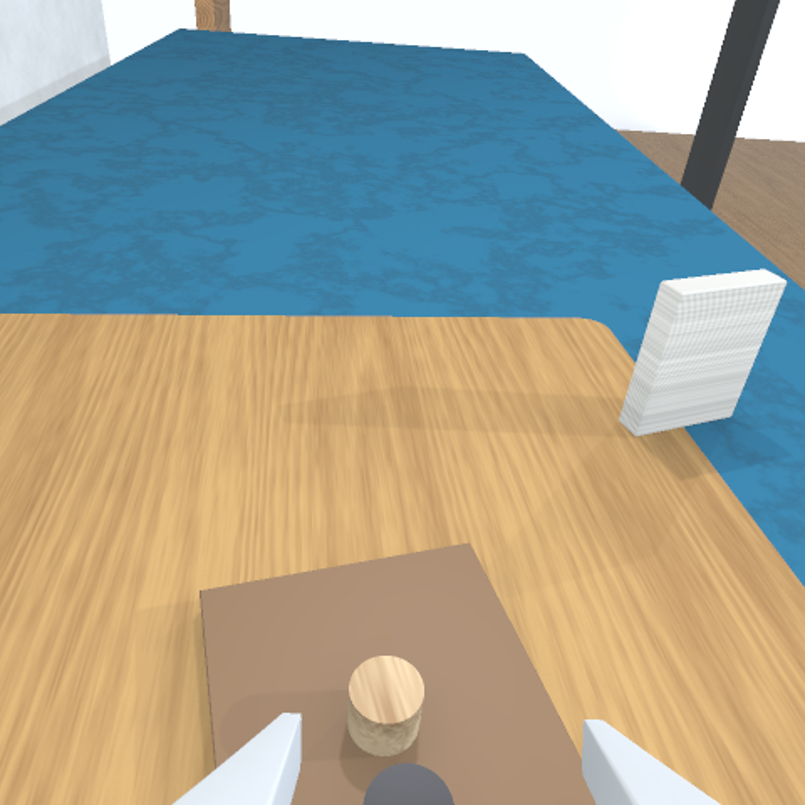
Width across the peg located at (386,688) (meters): 0.02 m
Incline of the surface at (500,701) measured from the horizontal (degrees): 0 degrees
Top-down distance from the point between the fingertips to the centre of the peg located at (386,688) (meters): 0.03 m
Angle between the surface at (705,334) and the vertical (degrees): 0 degrees
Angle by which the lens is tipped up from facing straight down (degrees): 56 degrees
